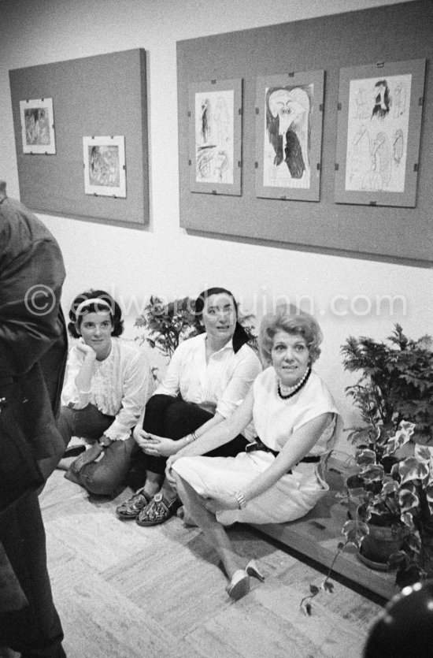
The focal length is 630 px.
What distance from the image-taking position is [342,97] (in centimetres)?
306

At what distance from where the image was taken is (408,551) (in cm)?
221

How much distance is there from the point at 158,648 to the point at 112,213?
3.11 meters

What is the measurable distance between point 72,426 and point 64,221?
88.5 inches

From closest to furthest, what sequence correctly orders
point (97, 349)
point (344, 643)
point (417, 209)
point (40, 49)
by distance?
point (344, 643) < point (417, 209) < point (97, 349) < point (40, 49)

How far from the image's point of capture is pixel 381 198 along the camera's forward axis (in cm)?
302

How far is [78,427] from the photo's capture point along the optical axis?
3.48 m

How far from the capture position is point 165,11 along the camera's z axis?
3848 mm

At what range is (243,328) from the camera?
331 centimetres

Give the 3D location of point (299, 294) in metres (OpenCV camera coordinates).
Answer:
(0.46, -0.19, 3.53)

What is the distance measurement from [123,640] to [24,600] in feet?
1.90

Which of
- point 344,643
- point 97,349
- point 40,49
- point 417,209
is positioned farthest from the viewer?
point 40,49

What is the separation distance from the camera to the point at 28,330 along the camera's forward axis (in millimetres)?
1666

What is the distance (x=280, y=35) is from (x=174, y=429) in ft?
6.79

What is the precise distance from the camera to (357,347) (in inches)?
110

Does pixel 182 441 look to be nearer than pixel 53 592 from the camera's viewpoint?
No

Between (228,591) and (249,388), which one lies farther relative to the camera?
(249,388)

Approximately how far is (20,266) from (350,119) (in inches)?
78.3

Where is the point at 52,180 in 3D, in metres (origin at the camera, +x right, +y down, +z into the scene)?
(-1.32, -1.20, 5.11)

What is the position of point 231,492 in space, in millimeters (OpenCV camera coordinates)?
(60, 674, 2621)

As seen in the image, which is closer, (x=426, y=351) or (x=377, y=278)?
(x=426, y=351)

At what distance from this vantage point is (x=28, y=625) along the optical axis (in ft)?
6.41

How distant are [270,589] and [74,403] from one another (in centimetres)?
149
